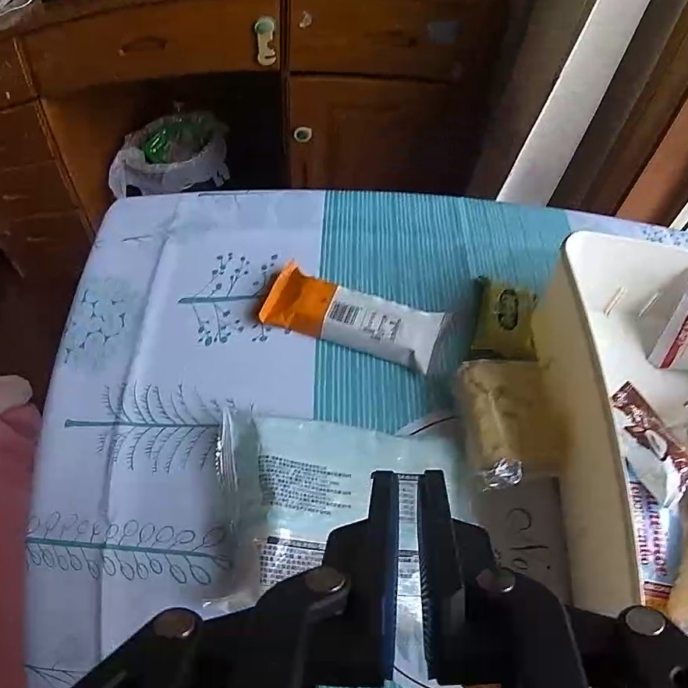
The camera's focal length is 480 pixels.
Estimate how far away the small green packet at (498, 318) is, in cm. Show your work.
True size: about 4.1 cm
Edges: (477, 318), (531, 319)
Apparent size = sqrt((531 - 477)^2 + (319 - 318)^2) = 54 px
Depth = focal length * true size / apparent size = 480 * 4.1 / 54 = 36.4 cm
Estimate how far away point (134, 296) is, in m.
0.331
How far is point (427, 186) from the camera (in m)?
0.919
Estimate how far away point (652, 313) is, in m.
0.373
